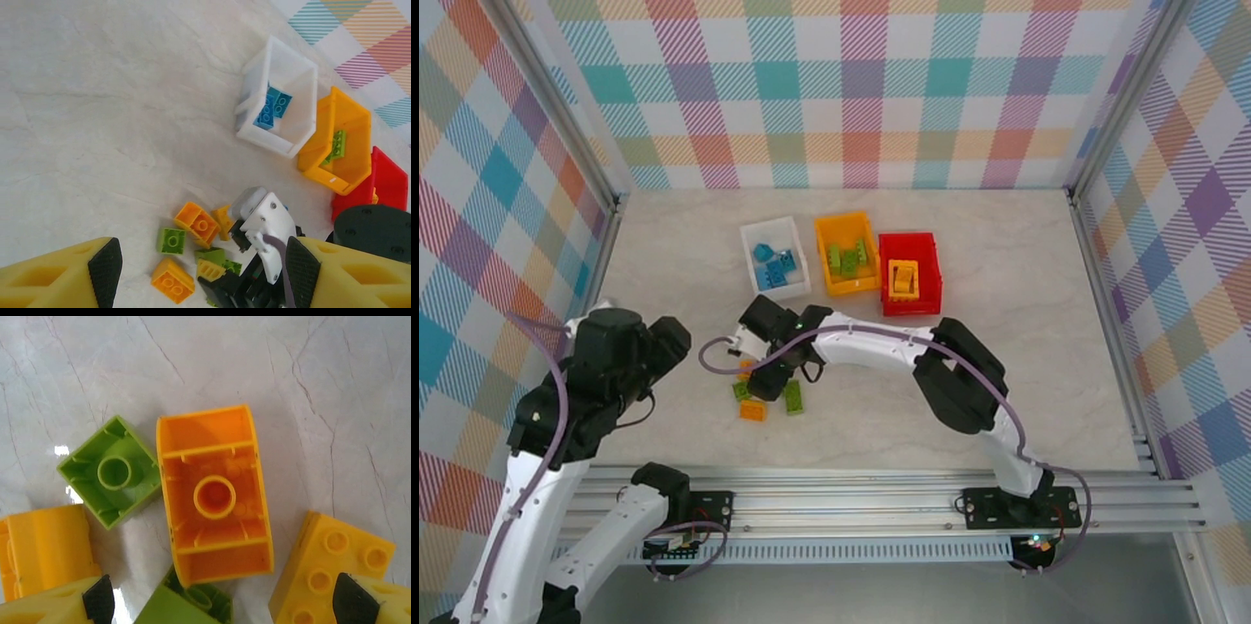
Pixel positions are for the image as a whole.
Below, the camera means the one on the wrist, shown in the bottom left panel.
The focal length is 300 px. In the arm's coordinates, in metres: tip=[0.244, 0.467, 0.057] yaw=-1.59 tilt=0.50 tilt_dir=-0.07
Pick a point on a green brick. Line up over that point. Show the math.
Green brick: at (185, 623)
Where the gripper would land: (221, 575)
Gap right in the picture ≈ -0.014 m
Gap up in the picture ≈ -0.014 m
Picture right, in the arm's axes = (cos(yaw), sin(yaw)) = (cos(-1.59), sin(-1.59)) = (-0.019, -1.000)
Picture up, in the arm's axes = (-sin(yaw), cos(yaw)) = (1.000, -0.019)
Move = gap right × picture right + gap up × picture up = -0.014 × (-0.019, -1.000) + (-0.014) × (1.000, -0.019) = (-0.014, 0.014) m
New position = tip + move = (0.244, 0.467) + (-0.014, 0.014) = (0.230, 0.481) m
Distance to move = √((-0.014)² + 0.014²) = 0.01980 m
Lined up already (within 0.02 m)? 0.01980 < 0.02, so yes
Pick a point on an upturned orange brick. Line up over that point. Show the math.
Upturned orange brick: at (214, 497)
Where the gripper would land: (221, 575)
Gap right in the picture ≈ -0.003 m
Gap up in the picture ≈ 0.030 m
Picture right, in the arm's axes = (cos(yaw), sin(yaw)) = (cos(-1.59), sin(-1.59)) = (-0.019, -1.000)
Picture up, in the arm's axes = (-sin(yaw), cos(yaw)) = (1.000, -0.019)
Move = gap right × picture right + gap up × picture up = -0.003 × (-0.019, -1.000) + 0.030 × (1.000, -0.019) = (0.030, 0.002) m
New position = tip + move = (0.244, 0.467) + (0.030, 0.002) = (0.274, 0.469) m
Distance to move = √(0.030² + 0.002²) = 0.030 m
Lined up already (within 0.02 m)? 0.030 ≥ 0.02, so no
